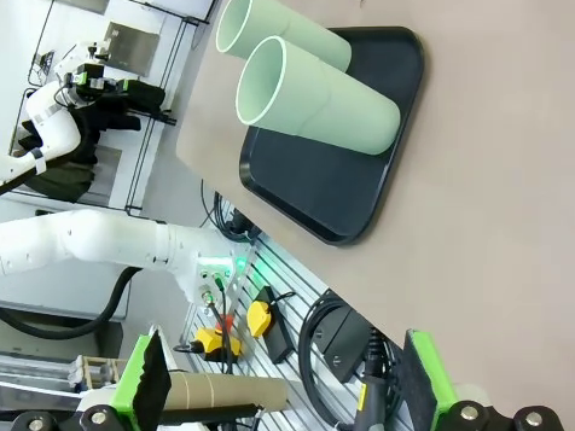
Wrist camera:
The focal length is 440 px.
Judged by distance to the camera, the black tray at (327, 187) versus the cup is farther.
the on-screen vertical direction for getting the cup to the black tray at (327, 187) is down
